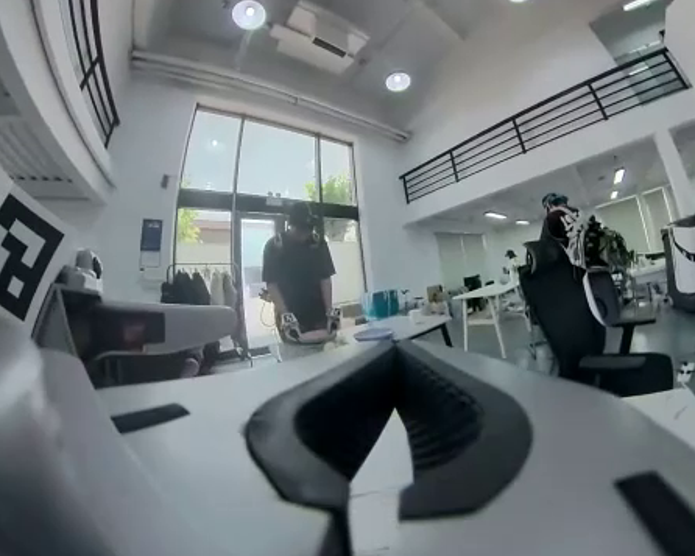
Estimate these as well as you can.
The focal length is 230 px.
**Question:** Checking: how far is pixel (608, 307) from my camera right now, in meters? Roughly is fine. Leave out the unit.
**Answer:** 1.03

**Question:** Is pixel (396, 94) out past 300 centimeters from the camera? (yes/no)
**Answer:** yes

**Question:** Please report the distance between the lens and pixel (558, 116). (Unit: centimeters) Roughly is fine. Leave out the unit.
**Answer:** 227

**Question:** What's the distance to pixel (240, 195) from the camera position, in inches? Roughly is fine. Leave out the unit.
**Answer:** 154

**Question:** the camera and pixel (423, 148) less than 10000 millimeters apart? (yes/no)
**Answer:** yes

